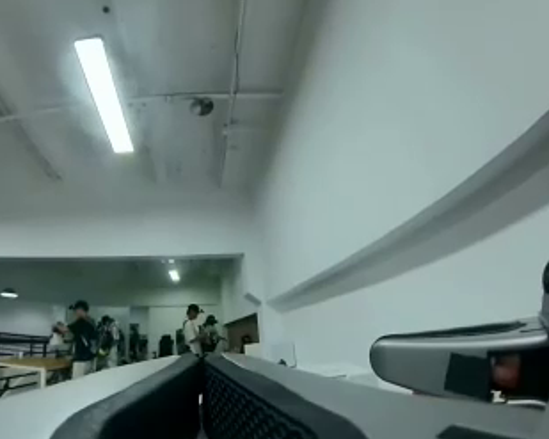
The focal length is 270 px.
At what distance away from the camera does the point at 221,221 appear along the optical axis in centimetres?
344.2

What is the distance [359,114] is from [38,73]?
106.50 inches

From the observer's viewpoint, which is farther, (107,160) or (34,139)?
(107,160)

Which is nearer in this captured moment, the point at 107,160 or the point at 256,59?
the point at 256,59

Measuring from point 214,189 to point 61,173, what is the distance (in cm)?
222.2

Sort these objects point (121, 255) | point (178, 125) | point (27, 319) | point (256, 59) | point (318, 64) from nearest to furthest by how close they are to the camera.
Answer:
point (318, 64) → point (256, 59) → point (178, 125) → point (121, 255) → point (27, 319)

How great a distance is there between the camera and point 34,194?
2.820 meters

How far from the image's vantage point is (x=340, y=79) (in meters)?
1.447

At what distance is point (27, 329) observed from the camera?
10.588 ft

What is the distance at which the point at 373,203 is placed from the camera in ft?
4.185

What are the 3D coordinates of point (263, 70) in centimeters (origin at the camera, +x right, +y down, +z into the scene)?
(-4.3, -125.5, 212.7)

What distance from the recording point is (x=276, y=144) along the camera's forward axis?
101.70 inches

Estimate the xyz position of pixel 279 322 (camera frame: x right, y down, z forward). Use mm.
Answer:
(94, 1191, 3058)

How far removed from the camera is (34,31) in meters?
1.342

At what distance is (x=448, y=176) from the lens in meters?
0.875

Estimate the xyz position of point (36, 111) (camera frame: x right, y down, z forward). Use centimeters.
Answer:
(-204.1, -100.6, 167.8)

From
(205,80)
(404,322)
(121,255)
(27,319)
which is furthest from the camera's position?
(27,319)

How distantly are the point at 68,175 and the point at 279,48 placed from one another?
3198 mm

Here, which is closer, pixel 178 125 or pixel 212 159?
pixel 178 125

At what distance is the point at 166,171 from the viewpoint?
10.846 feet

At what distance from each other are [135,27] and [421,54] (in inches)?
75.09

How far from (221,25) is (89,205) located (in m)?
2.759

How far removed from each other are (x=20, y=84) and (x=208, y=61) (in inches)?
74.20
